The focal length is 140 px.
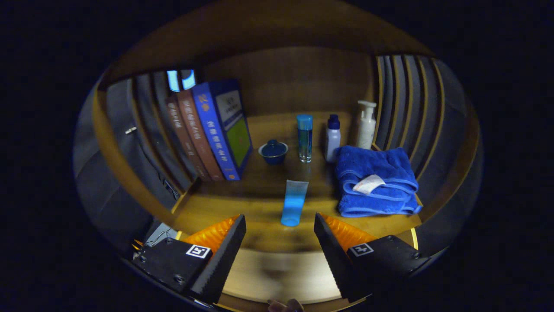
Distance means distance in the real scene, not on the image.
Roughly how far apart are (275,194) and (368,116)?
1.023 ft

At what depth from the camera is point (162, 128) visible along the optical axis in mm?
236

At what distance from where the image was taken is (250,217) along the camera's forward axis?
0.252m

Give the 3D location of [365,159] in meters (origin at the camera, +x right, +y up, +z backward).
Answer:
(0.169, 0.006, -0.245)

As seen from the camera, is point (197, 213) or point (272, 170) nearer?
point (197, 213)

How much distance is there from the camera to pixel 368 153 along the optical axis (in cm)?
26.1

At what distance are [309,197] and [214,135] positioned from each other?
0.254m

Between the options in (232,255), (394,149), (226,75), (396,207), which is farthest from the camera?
(226,75)

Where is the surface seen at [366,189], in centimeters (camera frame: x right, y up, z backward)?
(13.8, -5.0, -19.2)

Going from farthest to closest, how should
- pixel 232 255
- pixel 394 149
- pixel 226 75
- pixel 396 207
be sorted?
pixel 226 75 > pixel 394 149 > pixel 396 207 > pixel 232 255

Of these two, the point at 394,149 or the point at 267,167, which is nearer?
the point at 394,149

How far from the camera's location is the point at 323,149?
43.5cm

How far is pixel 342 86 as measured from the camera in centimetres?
32.4

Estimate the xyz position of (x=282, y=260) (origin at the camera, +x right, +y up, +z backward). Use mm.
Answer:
(4, -180, -174)

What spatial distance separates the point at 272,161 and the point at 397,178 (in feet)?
0.992

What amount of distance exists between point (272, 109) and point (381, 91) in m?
0.339

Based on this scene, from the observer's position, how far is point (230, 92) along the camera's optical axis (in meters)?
0.311

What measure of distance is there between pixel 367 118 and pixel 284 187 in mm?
284

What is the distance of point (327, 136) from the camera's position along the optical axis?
1.123 ft

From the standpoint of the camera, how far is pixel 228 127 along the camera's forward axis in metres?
0.310

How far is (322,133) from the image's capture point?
1.416 ft

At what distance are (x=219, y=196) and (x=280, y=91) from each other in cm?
36.5

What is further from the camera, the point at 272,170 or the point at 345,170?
the point at 272,170
